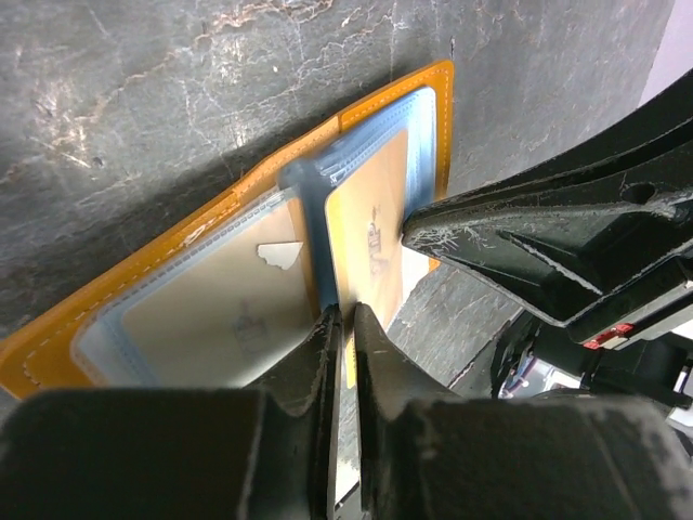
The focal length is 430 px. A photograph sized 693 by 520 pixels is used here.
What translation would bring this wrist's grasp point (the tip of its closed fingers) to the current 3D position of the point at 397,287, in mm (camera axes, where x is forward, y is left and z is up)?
(35, -22, 8)

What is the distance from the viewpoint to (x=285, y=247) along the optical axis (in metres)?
0.12

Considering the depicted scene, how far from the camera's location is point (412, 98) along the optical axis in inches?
5.63

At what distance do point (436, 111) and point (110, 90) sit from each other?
11.3 centimetres

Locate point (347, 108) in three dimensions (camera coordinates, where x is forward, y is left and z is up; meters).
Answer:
(0.130, 0.002, 0.047)

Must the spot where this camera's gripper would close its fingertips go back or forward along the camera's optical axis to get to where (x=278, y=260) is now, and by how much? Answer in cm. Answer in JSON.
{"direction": "back", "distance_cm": 2.7}

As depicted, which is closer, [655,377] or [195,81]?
[195,81]

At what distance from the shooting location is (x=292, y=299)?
0.13m

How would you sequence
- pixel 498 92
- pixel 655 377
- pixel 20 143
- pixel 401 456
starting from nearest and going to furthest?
pixel 401 456, pixel 20 143, pixel 498 92, pixel 655 377

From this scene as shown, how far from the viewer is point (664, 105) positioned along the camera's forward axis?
147 millimetres

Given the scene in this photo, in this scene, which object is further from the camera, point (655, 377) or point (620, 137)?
point (655, 377)

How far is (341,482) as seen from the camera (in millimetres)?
240

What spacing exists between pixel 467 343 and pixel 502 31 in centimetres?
22.0

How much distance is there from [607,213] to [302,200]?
10.2cm

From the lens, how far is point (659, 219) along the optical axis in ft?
0.49

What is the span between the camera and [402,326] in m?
0.23

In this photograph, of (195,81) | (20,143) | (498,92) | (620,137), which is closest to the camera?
(20,143)

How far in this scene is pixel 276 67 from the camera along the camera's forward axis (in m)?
0.11

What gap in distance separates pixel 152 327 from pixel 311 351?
0.125 ft

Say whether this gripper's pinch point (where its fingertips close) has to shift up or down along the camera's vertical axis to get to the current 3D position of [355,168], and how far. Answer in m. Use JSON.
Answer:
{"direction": "up", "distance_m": 0.047}

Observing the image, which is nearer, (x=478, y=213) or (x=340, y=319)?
(x=340, y=319)

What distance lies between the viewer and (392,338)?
0.735ft

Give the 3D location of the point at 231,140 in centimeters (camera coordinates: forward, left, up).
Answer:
(10.8, 3.1, 3.1)

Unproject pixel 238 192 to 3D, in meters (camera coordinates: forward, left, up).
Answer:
(0.108, 0.029, 0.018)

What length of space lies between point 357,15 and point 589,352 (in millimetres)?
419

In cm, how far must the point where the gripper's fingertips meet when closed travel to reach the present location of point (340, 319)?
1.6

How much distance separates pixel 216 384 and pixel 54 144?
0.07m
